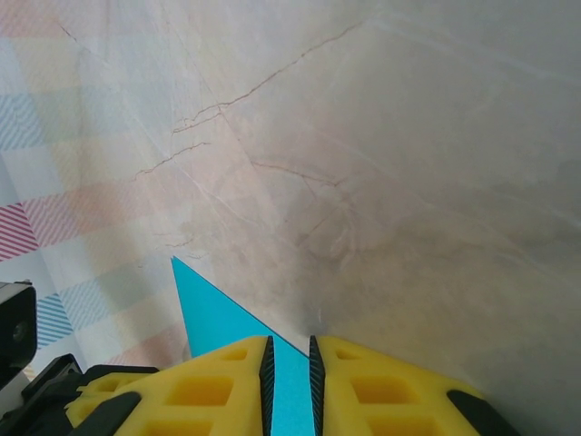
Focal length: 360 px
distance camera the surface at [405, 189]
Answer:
roughly 6.1 cm
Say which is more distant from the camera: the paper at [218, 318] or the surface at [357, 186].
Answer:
the paper at [218, 318]
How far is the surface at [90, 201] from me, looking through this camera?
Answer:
roughly 22.4 cm
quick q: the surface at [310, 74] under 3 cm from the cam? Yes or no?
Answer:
no
